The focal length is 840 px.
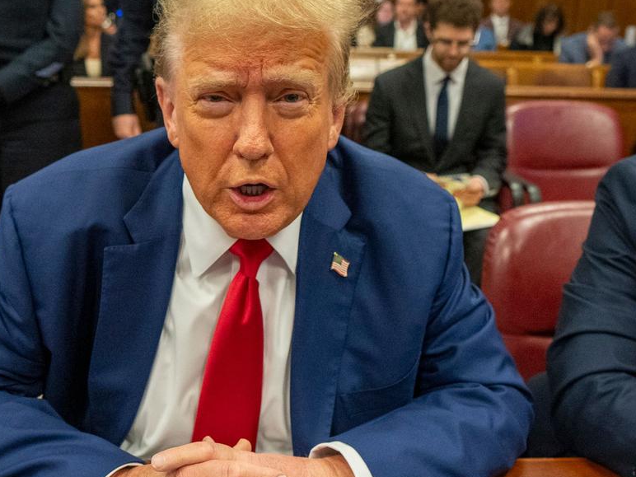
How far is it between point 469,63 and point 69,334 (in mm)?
2958

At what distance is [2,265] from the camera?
3.88 ft

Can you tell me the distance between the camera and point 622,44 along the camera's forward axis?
29.4 feet

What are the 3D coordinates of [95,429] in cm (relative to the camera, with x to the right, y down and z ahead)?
(-34, 29, 126)

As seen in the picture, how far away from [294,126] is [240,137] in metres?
0.08

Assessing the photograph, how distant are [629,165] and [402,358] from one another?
1.84 feet

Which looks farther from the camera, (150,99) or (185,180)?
(150,99)

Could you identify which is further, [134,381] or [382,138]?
[382,138]

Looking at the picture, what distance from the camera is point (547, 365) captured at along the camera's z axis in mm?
1426

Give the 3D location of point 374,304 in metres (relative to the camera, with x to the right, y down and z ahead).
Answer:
(0.08, 0.10, 1.26)

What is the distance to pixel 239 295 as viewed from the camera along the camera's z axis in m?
1.21

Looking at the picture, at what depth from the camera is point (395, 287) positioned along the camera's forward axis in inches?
49.4

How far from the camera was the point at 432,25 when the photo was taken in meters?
3.74

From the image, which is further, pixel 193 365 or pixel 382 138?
pixel 382 138

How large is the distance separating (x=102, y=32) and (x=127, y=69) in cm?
343

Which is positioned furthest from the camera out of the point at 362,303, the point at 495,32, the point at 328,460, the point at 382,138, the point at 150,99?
the point at 495,32

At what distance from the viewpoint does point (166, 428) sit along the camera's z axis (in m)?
1.25

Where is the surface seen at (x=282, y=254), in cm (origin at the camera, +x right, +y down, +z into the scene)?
(-5, 2, 125)

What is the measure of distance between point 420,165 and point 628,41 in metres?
9.87

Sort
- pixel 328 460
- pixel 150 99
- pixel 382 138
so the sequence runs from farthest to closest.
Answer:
1. pixel 382 138
2. pixel 150 99
3. pixel 328 460

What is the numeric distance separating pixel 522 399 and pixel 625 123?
389cm

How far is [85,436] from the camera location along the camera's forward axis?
1.07 metres

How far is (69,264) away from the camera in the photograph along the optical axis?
118 cm
